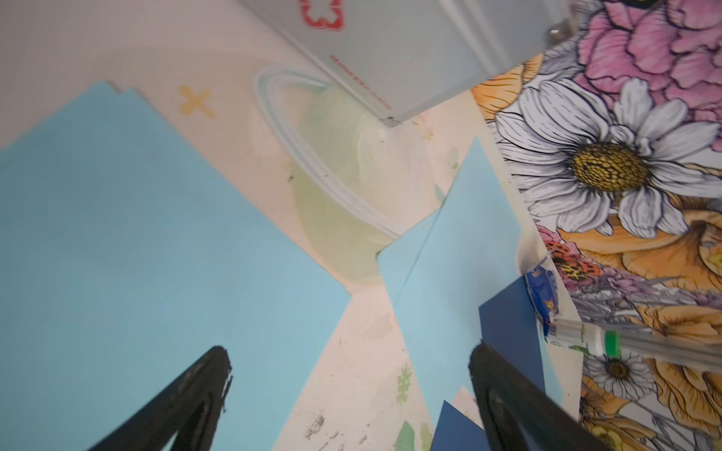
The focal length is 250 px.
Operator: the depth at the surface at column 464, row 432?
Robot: approximately 32.3 centimetres
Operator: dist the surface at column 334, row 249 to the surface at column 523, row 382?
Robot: approximately 16.6 centimetres
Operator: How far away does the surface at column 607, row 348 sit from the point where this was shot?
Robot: approximately 43.1 centimetres
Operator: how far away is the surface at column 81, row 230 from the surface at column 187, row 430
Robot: approximately 11.9 centimetres
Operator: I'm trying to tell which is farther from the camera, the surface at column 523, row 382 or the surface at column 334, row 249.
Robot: the surface at column 334, row 249
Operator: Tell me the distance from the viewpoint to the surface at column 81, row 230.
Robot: approximately 13.2 centimetres
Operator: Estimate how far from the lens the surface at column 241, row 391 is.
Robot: approximately 17.2 centimetres
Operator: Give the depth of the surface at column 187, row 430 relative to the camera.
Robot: approximately 7.9 centimetres
